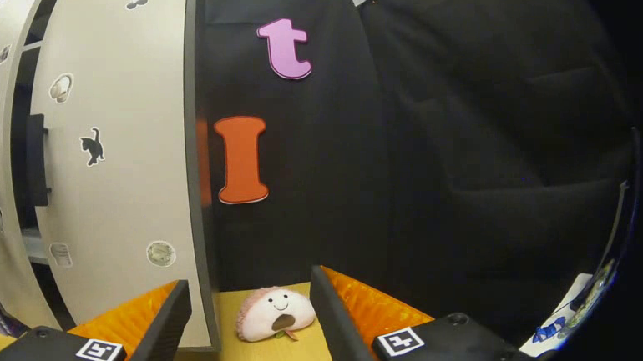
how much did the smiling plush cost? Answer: can't tell from the photo
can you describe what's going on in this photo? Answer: a gripper with two orange and black fingers is reaching toward a smiling plush toy on a yellowish surface. behind it is a black backdrop with a couple of colorful letter shapes on it. on the left there's a pale metallic panel with animal stickers, including a black cat.
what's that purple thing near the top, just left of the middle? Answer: a letter t
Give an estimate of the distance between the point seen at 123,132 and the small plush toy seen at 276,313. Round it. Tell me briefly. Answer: Close to 60 cm.
